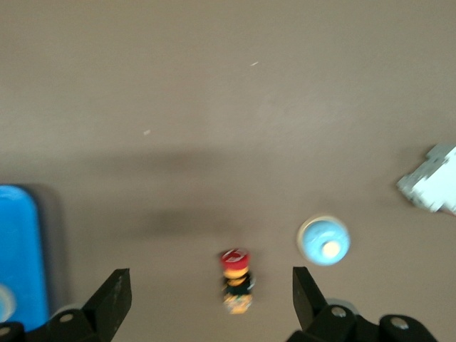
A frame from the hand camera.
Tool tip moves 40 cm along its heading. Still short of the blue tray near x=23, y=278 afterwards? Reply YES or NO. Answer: NO
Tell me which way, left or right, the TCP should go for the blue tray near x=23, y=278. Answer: left
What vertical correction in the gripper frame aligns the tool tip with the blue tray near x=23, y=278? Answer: 12.2 cm down
